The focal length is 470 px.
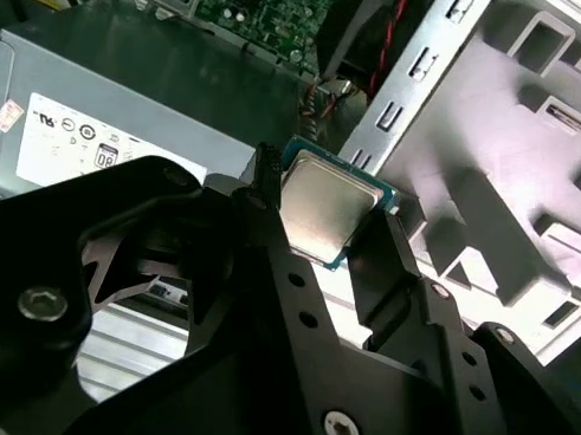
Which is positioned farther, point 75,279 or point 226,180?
point 226,180

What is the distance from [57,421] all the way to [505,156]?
1.215ft

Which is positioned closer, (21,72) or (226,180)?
(226,180)

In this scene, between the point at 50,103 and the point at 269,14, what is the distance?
6.51 inches

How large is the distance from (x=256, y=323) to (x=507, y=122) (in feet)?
1.077

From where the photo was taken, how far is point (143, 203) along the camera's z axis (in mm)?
97

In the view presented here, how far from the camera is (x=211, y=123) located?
20.2 cm

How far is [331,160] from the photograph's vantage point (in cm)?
14.6

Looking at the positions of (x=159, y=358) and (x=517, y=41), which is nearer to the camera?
(x=517, y=41)

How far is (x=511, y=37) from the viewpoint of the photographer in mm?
294

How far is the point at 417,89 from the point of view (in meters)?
0.173

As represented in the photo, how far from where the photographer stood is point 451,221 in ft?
1.296

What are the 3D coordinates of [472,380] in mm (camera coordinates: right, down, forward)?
(35, 31, 89)

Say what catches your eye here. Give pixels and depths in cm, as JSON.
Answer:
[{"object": "cpu", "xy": [325, 216], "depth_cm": 15.8}]

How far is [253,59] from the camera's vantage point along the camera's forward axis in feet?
1.052

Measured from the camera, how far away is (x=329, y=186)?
0.152m

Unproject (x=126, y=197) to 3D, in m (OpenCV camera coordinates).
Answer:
(-0.034, -0.004, 0.096)
